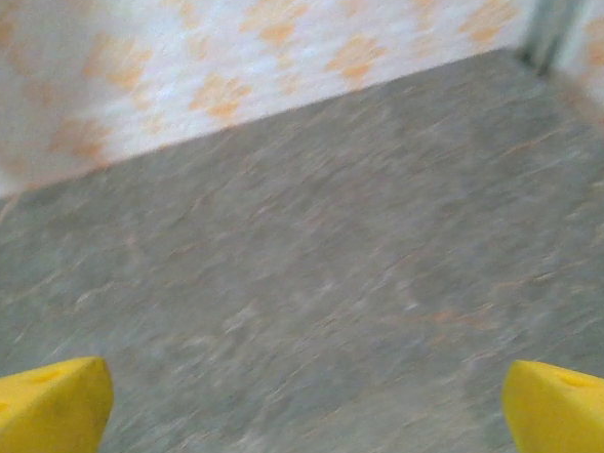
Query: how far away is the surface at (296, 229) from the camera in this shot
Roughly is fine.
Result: It's 341 mm away.
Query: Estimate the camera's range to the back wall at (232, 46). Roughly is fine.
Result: The back wall at (232, 46) sits about 365 mm away.
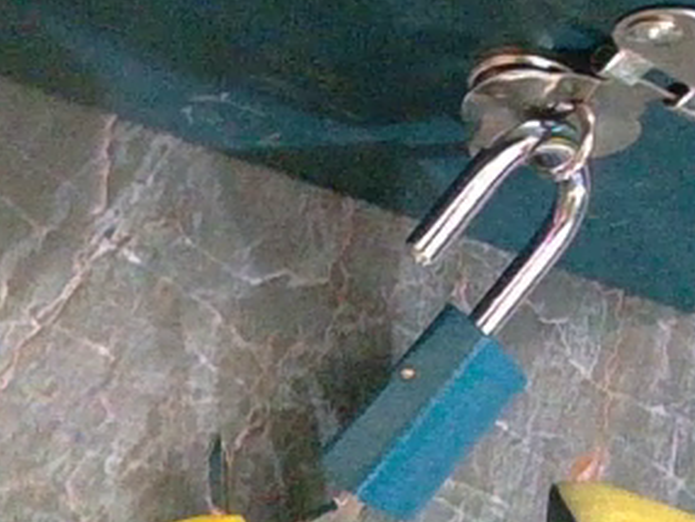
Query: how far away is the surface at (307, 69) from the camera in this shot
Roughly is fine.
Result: It's 106 mm away.
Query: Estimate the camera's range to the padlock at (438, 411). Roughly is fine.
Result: The padlock at (438, 411) sits about 113 mm away.
